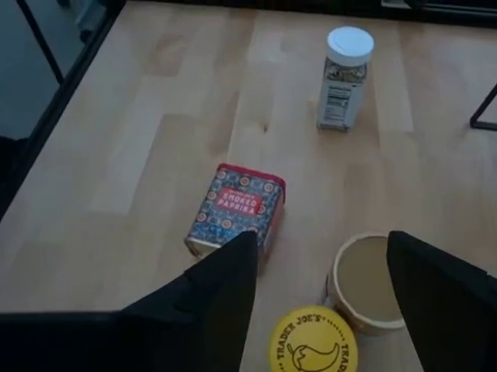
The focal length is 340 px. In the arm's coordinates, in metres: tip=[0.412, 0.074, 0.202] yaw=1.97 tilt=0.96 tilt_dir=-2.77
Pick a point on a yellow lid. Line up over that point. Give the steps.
Yellow lid: at (314, 344)
Going straight down, the gripper lands at: (302, 315)
Offset right in the image ≈ 0.006 m
Offset up in the image ≈ -0.014 m
Image right, in the arm's axes = (cos(yaw), sin(yaw)) = (cos(1.97), sin(1.97)) = (-0.389, 0.921)
Image up, in the arm's axes = (-sin(yaw), cos(yaw)) = (-0.921, -0.389)
Move = offset right × image right + offset up × image up = 0.006 × (-0.389, 0.921) + (-0.014) × (-0.921, -0.389) = (0.011, 0.011) m
New position = tip + move = (0.412, 0.074) + (0.011, 0.011) = (0.423, 0.085) m
Distance to move = √(0.011² + 0.011²) = 0.016 m
Lined up before moving (within 0.02 m)? 0.016 < 0.02, so yes
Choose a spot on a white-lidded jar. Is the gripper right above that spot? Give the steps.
White-lidded jar: at (351, 42)
Going straight down, the gripper lands at: (302, 315)
Offset right in the image ≈ 0.050 m
Offset up in the image ≈ 0.245 m
Image right, in the arm's axes = (cos(yaw), sin(yaw)) = (cos(1.97), sin(1.97)) = (-0.389, 0.921)
Image up, in the arm's axes = (-sin(yaw), cos(yaw)) = (-0.921, -0.389)
Move = offset right × image right + offset up × image up = 0.050 × (-0.389, 0.921) + 0.245 × (-0.921, -0.389) = (-0.245, -0.049) m
New position = tip + move = (0.412, 0.074) + (-0.245, -0.049) = (0.167, 0.025) m
Distance to move = √((-0.245)² + (-0.049)²) = 0.250 m
Lined up (within 0.02 m)? 0.250 ≥ 0.02, so no
